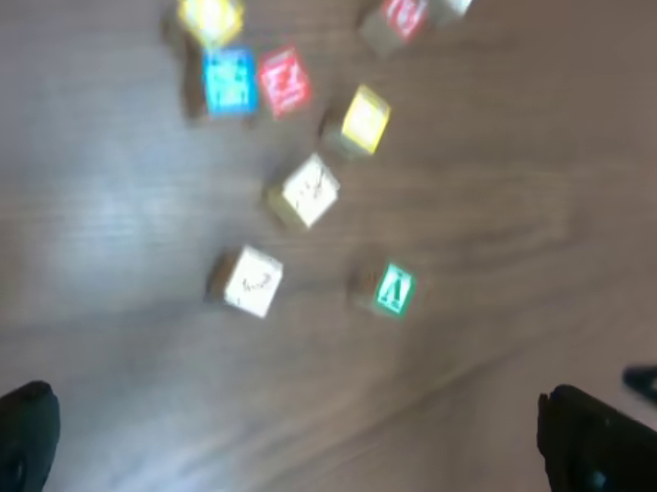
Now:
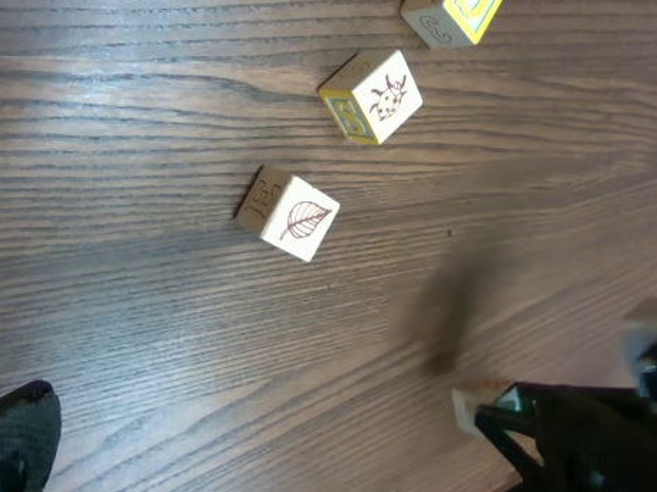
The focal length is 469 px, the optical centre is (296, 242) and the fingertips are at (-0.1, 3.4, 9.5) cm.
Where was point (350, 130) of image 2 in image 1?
[288, 220]
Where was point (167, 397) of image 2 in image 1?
[161, 442]
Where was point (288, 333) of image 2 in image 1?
[261, 384]
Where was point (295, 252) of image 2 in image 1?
[252, 310]
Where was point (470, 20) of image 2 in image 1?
[366, 138]
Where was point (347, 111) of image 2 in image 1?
[283, 207]
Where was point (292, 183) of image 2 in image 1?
[243, 257]
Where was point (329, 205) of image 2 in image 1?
[273, 272]
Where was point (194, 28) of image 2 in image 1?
[171, 159]
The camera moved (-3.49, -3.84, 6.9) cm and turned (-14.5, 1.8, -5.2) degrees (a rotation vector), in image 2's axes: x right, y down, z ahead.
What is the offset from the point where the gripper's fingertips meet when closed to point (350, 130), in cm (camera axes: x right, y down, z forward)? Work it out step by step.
Match in image 1: (288, 220)
Lens distortion: small
Without the rotation = (288, 220) rotated by (14.5, -1.8, 5.2) degrees = (280, 96)
Parallax in x = 280 - 350 = -70 px
Pixels from centre = 280 - 296 = -16 px
Depth = (focal length × move right - pixels from centre × move ahead) / parallax = (469 × (-3.49) - (-16) × 6.9) / (-70) = (-1636.81 - (-110.4)) / (-70) = -1526.41 / (-70) = 21.8 cm
Right of the camera = (x - centre x) × depth / focal length = (350 - 296) × 21.8 / 469 = 2.5 cm
Down from the camera = (y - centre y) × depth / focal length = (130 - 242) × 21.8 / 469 = -5.2 cm
Offset = (right, down, depth) - fingertips = (2.5, -5.2, 21.8) - (-0.1, 3.4, 9.5) = (2.6, -8.6, 12.3) cm
Would closing now pinch that exact spot? no
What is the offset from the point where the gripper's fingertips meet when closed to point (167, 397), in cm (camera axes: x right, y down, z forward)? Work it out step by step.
Match in image 1: (161, 442)
Lens distortion: small
Without the rotation = (161, 442) rotated by (14.5, -1.8, 5.2) degrees = (143, 302)
Parallax in y = 302 - 397 = -95 px
Pixels from centre = 302 - 242 = 60 px
Depth = (focal length × move down - pixels from centre × move ahead) / parallax = (469 × (-3.84) - 60 × 6.9) / (-95) = (-1800.96 - 414) / (-95) = -2214.96 / (-95) = 23.3 cm
Right of the camera = (x - centre x) × depth / focal length = (167 - 296) × 23.3 / 469 = -6.4 cm
Down from the camera = (y - centre y) × depth / focal length = (397 - 242) × 23.3 / 469 = 7.7 cm
Offset = (right, down, depth) - fingertips = (-6.4, 7.7, 23.3) - (-0.1, 3.4, 9.5) = (-6.3, 4.3, 13.8) cm
Would closing now pinch that exact spot? no
